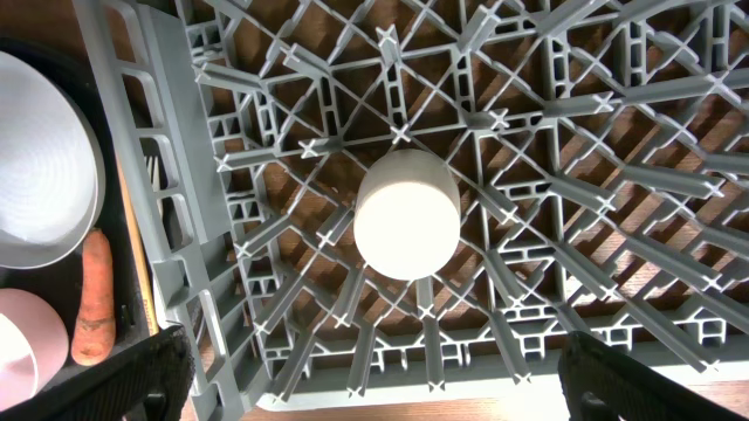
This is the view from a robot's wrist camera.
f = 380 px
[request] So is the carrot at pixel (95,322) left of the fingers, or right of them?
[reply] Left.
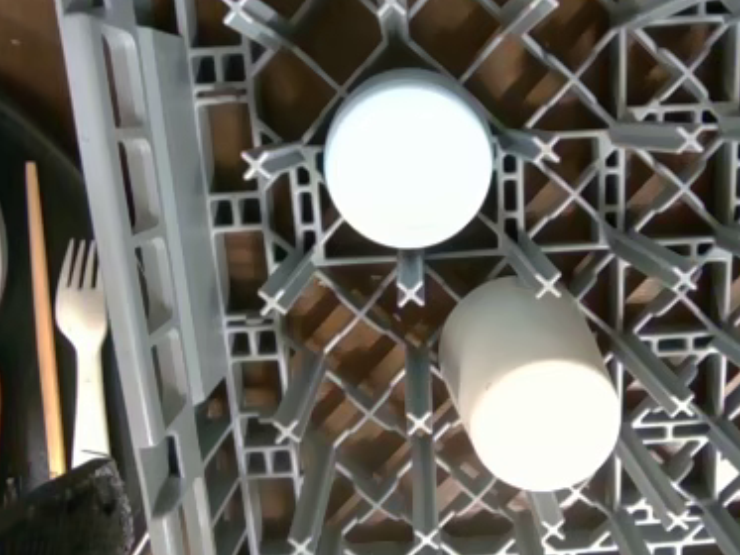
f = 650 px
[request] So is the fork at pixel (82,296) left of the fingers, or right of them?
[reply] Left.
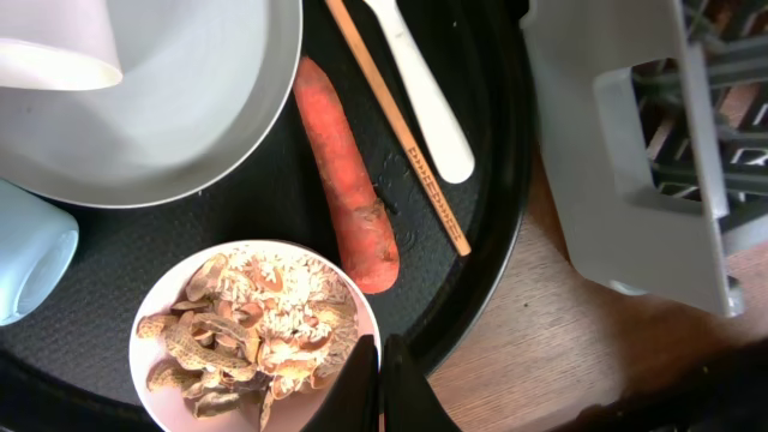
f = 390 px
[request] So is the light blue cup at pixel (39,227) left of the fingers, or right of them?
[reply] Left.
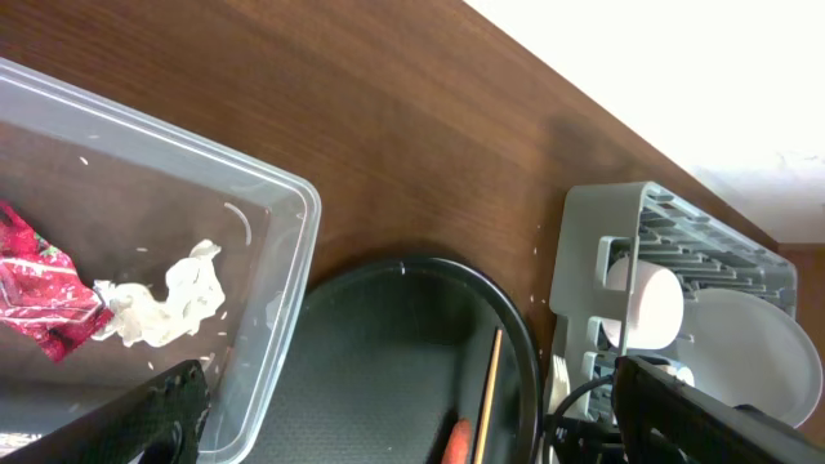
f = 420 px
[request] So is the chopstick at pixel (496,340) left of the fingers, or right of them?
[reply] Right.
